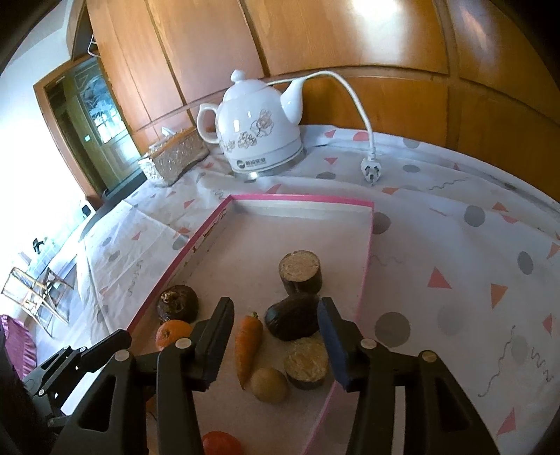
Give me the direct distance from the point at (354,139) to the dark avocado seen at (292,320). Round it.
0.34 m
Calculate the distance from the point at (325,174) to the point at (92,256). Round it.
0.52 m
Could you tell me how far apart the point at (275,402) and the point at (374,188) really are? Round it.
0.27 m
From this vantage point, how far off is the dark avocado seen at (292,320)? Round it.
0.14 m
